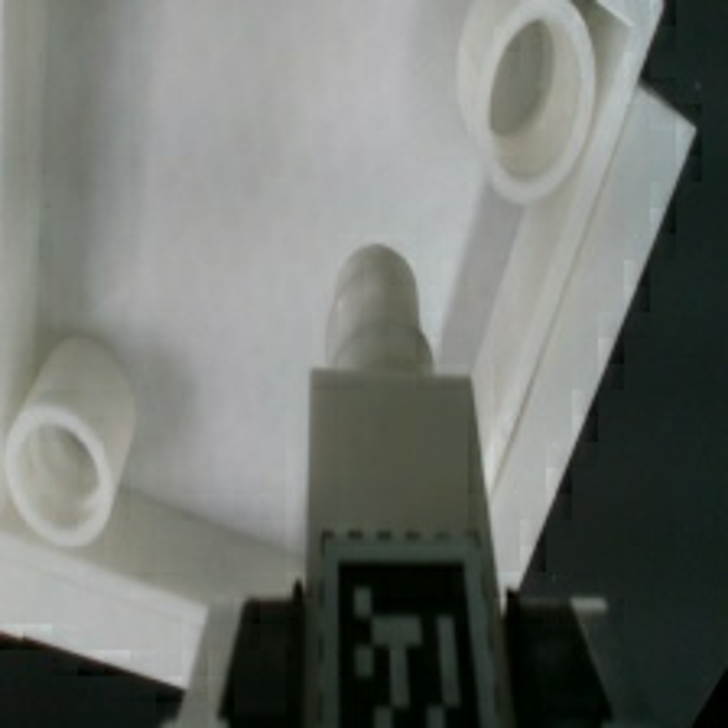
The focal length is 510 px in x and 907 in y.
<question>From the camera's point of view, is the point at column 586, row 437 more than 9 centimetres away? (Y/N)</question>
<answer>Y.</answer>
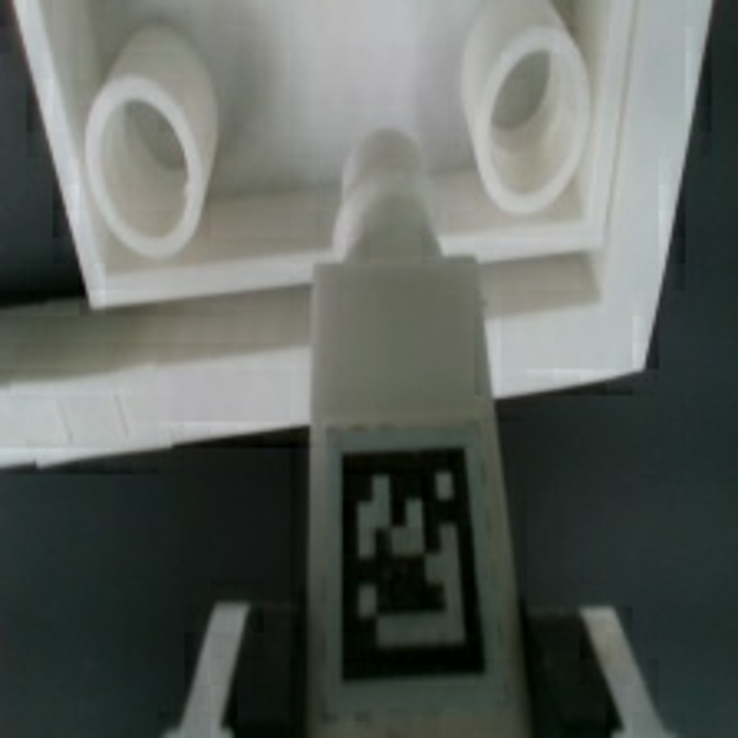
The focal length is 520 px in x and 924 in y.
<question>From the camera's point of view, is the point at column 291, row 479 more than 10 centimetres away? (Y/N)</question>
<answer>Y.</answer>
